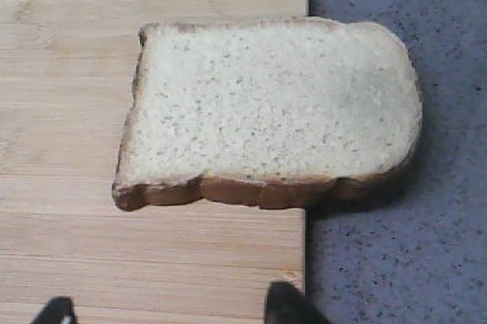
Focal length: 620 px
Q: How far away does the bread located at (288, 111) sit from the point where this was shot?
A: 290 millimeters
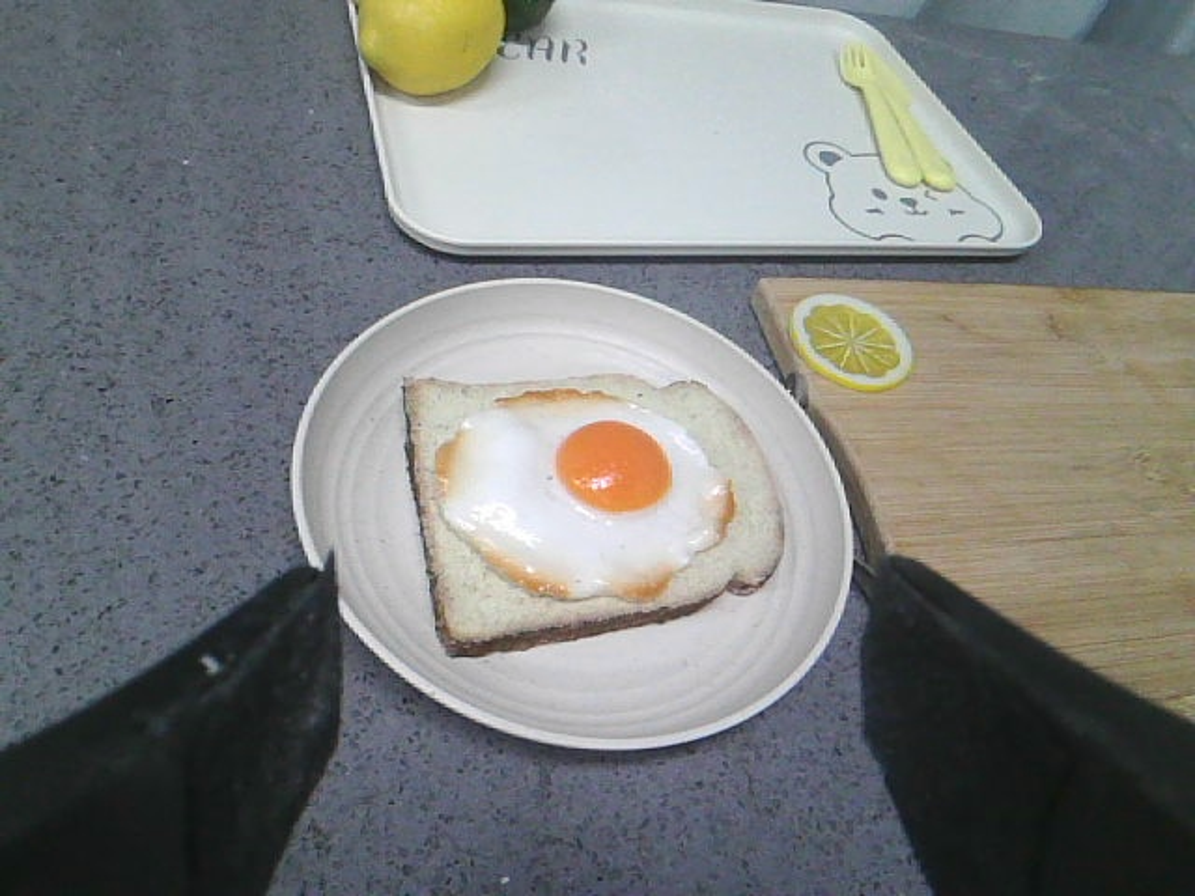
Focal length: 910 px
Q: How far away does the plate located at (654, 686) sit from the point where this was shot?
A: 303 millimeters
